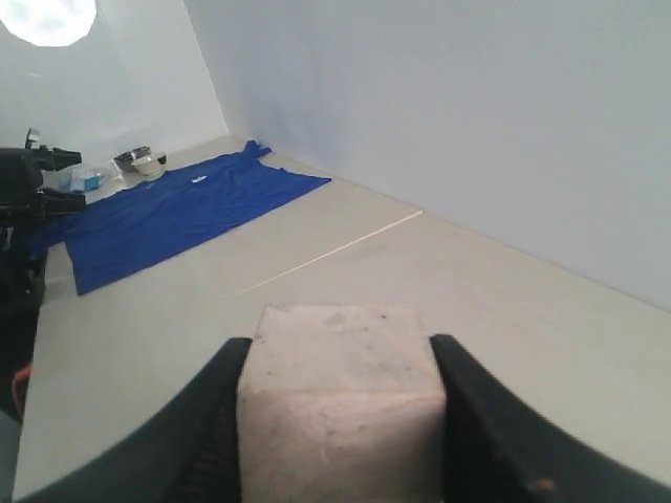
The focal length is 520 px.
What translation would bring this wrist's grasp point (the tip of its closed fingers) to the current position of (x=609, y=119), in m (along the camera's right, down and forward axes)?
(0.296, -0.154, 0.442)

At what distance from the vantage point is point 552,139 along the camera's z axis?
0.645m

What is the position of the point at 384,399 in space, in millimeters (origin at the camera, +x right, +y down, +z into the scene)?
(9, 29, 89)

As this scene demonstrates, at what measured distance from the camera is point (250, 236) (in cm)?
109.7

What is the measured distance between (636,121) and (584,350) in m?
0.247

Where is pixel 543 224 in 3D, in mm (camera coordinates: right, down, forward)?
(289, -9, 716)

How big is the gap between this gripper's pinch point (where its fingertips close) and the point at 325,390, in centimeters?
3.0

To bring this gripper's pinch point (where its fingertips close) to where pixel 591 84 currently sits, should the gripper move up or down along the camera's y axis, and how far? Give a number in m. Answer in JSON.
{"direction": "up", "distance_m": 0.193}

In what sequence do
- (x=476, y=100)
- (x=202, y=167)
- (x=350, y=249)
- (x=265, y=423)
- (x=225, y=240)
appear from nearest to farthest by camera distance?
(x=265, y=423), (x=476, y=100), (x=350, y=249), (x=225, y=240), (x=202, y=167)

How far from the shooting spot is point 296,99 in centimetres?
137.5

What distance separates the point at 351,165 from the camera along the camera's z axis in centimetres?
121.4

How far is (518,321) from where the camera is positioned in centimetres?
63.3

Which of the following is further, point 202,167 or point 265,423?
point 202,167

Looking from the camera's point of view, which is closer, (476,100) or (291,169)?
(476,100)

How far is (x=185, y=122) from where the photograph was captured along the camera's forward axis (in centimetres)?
217.1

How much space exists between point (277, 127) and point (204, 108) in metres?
0.705

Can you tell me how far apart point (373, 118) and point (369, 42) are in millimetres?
153

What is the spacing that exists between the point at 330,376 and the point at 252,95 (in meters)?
1.723

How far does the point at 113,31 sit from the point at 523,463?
2224 mm

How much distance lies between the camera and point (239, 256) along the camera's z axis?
40.05 inches

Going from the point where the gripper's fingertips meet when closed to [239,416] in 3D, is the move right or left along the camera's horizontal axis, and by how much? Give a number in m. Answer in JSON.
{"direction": "left", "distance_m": 0.018}

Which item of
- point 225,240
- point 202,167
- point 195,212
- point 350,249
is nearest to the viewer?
point 350,249

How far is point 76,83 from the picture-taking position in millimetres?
1965

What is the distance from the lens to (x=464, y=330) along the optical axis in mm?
640

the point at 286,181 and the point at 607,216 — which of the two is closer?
the point at 607,216

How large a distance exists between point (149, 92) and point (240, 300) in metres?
1.521

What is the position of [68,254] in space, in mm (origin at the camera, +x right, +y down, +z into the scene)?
(-649, 56, 1278)
